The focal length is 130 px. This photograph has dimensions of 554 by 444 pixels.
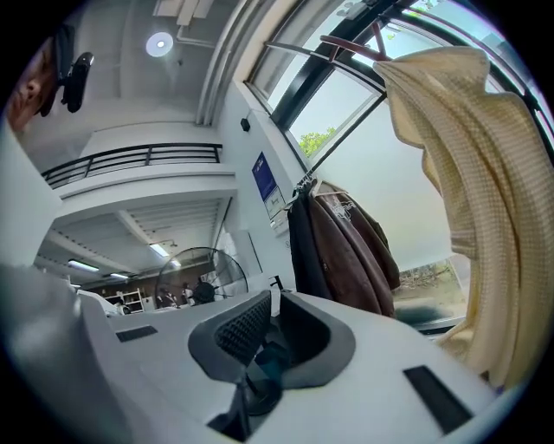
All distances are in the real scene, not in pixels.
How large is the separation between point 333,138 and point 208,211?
2.739 m

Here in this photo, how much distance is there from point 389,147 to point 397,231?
1.942 feet

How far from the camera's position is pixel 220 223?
302.2cm

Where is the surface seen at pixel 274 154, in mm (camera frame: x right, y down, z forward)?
(-33, -659, 1122)

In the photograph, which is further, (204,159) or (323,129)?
(204,159)

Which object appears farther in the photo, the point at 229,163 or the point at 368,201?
the point at 229,163

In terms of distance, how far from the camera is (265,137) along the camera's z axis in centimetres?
119.3

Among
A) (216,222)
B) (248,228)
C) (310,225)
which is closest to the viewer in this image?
(310,225)

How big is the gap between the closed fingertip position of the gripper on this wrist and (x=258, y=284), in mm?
1614

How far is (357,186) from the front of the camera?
92.7cm

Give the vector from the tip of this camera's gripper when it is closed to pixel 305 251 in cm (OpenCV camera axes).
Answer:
(12.4, 6.0, 45.7)

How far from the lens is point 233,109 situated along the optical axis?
5.749 feet

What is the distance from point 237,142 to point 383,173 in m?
1.908

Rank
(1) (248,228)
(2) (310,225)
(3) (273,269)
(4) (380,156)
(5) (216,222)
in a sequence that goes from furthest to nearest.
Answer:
(5) (216,222)
(1) (248,228)
(3) (273,269)
(4) (380,156)
(2) (310,225)

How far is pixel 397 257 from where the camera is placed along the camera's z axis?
29.05 inches

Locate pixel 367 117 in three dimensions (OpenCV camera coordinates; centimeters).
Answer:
(68.7, -83.8, 71.9)

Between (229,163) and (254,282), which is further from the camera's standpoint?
(229,163)

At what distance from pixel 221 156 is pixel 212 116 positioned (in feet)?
4.508

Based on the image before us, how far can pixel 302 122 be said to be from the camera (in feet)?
4.014

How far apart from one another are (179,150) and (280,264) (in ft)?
8.833

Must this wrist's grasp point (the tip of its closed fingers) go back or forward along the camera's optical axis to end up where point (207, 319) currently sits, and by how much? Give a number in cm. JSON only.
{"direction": "back", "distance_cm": 4.7}

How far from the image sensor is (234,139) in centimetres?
183.2

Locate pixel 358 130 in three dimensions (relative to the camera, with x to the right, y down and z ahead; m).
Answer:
(0.638, -0.760, 0.808)

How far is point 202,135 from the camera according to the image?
7.878 ft

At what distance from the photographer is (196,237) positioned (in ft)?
11.523

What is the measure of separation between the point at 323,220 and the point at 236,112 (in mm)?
2271

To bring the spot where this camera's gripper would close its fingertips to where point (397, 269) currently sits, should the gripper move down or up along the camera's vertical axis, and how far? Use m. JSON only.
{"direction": "down", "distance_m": 0.199}
